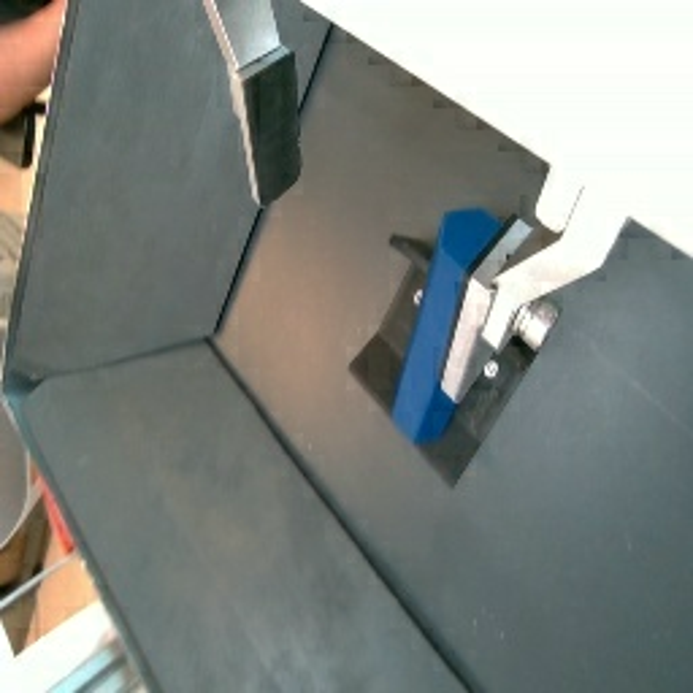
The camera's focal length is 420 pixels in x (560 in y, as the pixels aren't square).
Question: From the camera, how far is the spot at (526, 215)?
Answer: 33.6 centimetres

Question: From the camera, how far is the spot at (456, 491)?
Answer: 38.3 centimetres

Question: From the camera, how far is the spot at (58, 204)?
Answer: 43.6 centimetres

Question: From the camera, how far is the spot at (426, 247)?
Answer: 36.4 centimetres

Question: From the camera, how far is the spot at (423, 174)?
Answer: 37.5 centimetres

